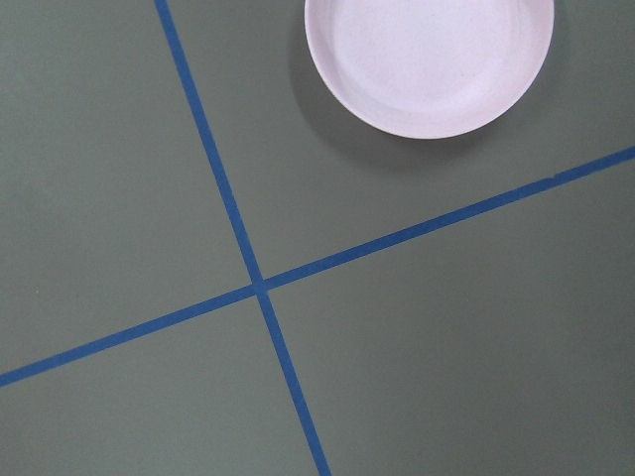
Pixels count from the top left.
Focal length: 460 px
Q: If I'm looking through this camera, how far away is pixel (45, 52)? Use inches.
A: around 15.4in
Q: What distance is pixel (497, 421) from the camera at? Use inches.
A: around 15.7in
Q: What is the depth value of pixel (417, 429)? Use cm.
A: around 39.9cm
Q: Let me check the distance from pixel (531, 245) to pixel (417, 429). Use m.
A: around 0.187m
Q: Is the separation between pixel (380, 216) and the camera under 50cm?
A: yes
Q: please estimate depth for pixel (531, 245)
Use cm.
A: around 39.4cm
